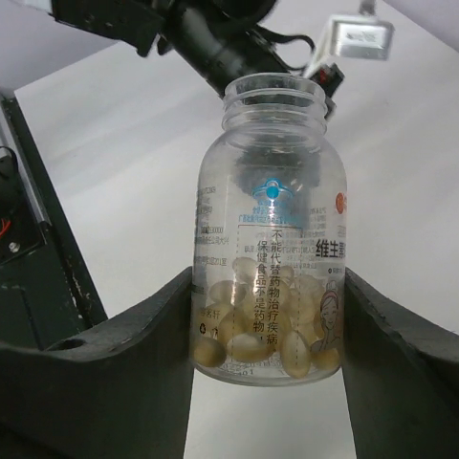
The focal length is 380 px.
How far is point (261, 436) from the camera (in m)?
0.40
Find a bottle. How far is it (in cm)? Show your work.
Position in the image: (270, 263)
Edge pixels: (264, 386), (275, 74)
Apparent size = √((275 - 264)² + (386 - 74)²) = 312 px
Actual size ≈ 9.1 cm
Depth = focal length × actual size / apparent size = 380 × 9.1 / 312 = 11.1 cm
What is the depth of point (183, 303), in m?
0.11
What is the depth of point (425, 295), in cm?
45.5
